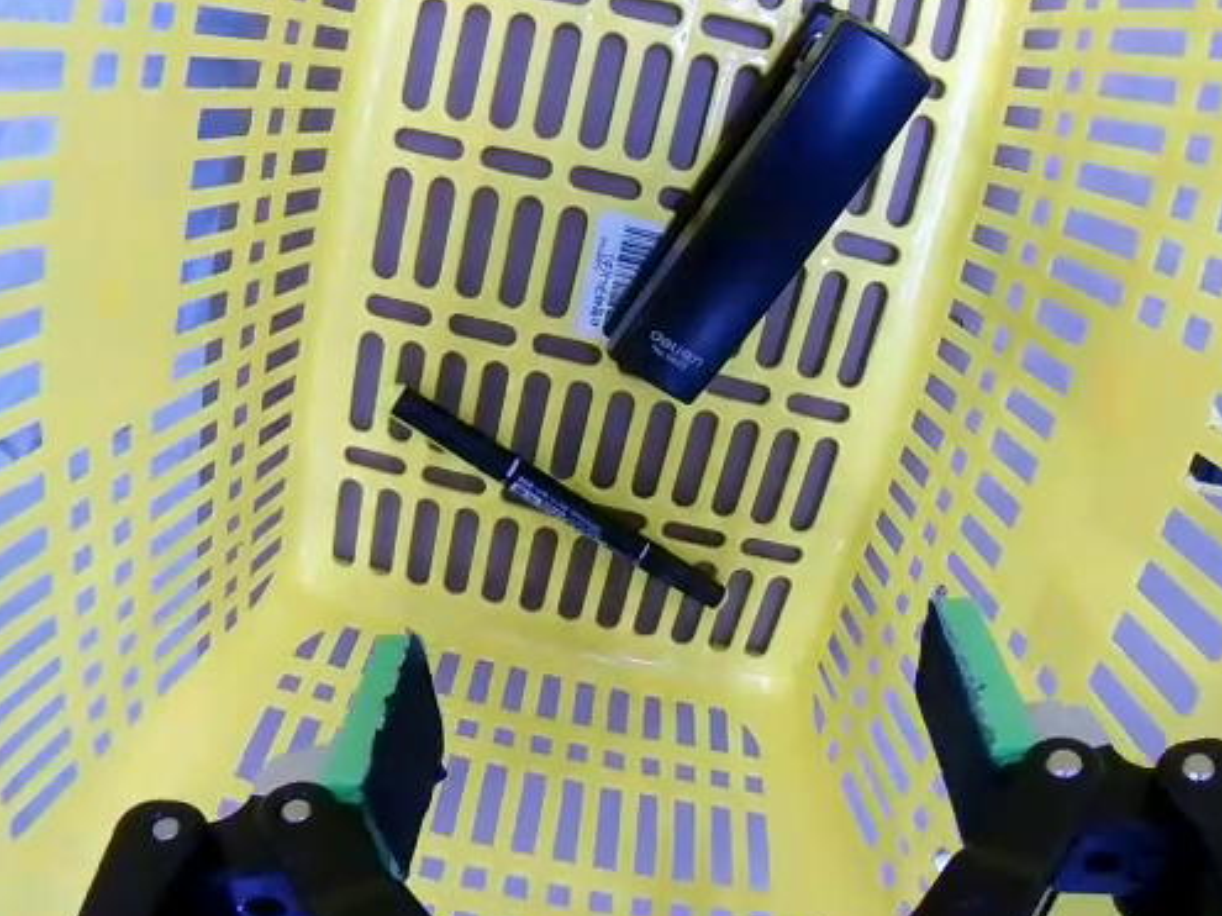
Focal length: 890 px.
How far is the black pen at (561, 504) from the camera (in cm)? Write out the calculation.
Actual span ≈ 12.7 cm
Edges: (395, 402), (718, 601)
Apparent span = √((718 − 395)² + (601 − 402)²) = 379 px
Depth = focal length × actual span ÷ apparent span = 890 × 12.7 ÷ 379 = 29.8 cm
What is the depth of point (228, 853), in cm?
9.6
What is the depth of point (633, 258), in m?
0.269
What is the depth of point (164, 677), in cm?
22.1
